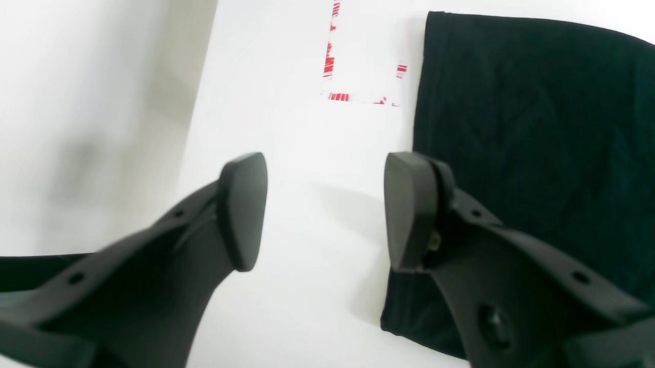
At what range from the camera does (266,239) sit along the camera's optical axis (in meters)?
0.277

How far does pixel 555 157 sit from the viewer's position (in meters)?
0.235

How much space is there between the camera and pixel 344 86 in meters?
0.287

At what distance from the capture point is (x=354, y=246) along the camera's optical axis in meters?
0.257

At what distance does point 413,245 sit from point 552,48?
27.9 centimetres

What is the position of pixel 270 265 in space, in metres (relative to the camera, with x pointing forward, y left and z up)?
(0.271, 0.060, -0.077)

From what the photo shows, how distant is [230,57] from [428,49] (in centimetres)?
21.8

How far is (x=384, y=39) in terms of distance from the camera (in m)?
0.287

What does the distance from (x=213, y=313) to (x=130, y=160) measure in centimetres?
31.8

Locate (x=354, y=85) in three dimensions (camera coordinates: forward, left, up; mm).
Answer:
(285, -22, 104)

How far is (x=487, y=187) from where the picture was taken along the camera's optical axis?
24.3 cm

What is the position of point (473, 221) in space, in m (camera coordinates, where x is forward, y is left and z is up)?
(0.075, -0.038, -0.009)

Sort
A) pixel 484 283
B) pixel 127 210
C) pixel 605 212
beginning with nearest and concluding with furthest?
pixel 484 283, pixel 605 212, pixel 127 210

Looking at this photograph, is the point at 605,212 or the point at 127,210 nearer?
the point at 605,212

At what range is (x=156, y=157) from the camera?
0.481m

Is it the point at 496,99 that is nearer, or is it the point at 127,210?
the point at 496,99

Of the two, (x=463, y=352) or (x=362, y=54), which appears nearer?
(x=463, y=352)

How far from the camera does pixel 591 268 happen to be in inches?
8.51

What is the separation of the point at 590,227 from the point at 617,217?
0.075ft

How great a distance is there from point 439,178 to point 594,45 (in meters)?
0.283

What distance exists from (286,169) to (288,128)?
0.045m

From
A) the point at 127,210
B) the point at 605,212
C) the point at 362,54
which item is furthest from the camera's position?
the point at 127,210

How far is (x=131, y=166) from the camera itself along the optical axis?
449mm
